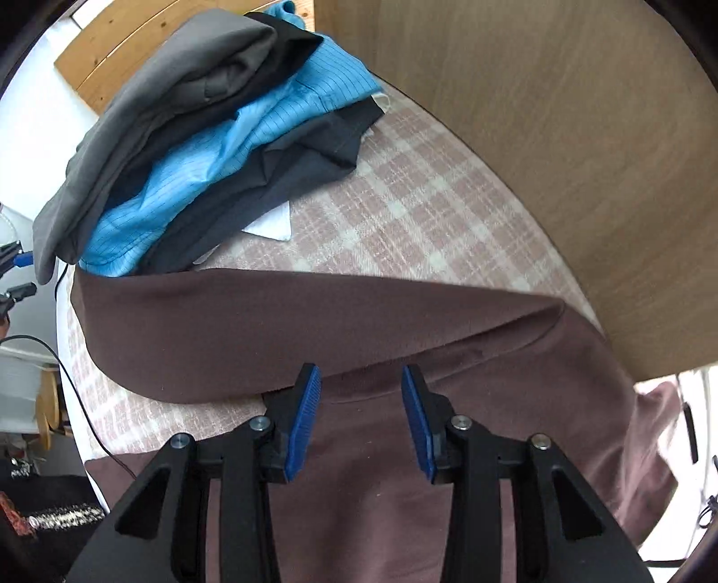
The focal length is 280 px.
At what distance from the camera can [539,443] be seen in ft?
0.201

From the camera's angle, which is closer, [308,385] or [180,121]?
[308,385]

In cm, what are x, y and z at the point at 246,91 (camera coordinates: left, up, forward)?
(7.9, 14.6, 14.2)

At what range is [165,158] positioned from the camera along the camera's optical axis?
0.155 metres

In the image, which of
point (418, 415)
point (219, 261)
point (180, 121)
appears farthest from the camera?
point (219, 261)

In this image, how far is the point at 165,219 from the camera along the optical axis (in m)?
0.169

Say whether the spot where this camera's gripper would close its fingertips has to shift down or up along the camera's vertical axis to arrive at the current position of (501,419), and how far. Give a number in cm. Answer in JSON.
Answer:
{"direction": "down", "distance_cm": 4.6}

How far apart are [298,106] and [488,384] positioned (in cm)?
24.6

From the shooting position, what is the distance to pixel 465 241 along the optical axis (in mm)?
199

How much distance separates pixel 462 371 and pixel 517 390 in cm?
4.5

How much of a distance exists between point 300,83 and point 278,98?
0.082 ft

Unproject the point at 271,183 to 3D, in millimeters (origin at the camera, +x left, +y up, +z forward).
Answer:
(68, 91, 195)

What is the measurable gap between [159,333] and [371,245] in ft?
0.625

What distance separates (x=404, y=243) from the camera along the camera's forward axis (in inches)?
8.01

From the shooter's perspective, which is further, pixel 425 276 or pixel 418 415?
pixel 425 276

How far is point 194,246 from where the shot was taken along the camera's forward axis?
0.194 meters

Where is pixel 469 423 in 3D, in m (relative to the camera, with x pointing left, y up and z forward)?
(-0.034, -0.038, 0.074)

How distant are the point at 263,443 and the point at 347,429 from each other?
122 millimetres

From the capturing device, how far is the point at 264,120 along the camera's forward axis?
16.6cm

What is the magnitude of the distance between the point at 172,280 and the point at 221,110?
0.137 meters

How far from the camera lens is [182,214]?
184 mm

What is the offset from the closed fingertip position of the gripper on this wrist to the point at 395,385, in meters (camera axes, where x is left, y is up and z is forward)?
(-0.024, -0.023, 0.053)

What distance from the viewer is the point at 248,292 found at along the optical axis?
0.192 m

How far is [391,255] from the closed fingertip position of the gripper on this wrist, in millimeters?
103

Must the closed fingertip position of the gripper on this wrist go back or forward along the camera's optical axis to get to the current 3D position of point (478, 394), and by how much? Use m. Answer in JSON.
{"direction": "forward", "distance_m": 0.039}

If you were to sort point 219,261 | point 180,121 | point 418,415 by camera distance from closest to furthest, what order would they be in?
1. point 418,415
2. point 180,121
3. point 219,261

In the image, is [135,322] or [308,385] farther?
[135,322]
